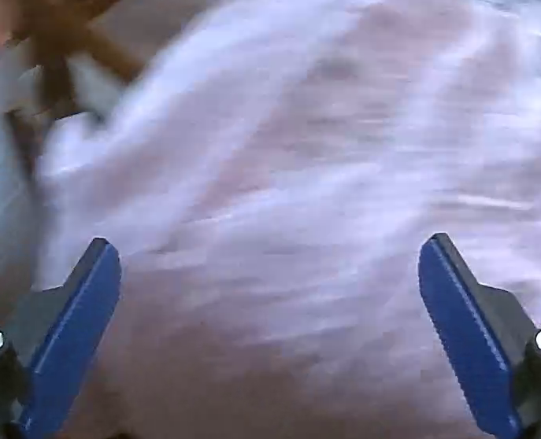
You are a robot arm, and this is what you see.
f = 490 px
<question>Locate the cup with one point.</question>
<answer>No cup in view</answer>
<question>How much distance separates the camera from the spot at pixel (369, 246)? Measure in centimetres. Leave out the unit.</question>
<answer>19.2</answer>
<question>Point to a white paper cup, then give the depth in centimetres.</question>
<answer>Not in the image</answer>
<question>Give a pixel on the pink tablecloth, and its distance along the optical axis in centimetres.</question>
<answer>(386, 124), 23.9 cm</answer>
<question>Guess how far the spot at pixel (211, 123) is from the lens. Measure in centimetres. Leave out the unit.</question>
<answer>21.4</answer>
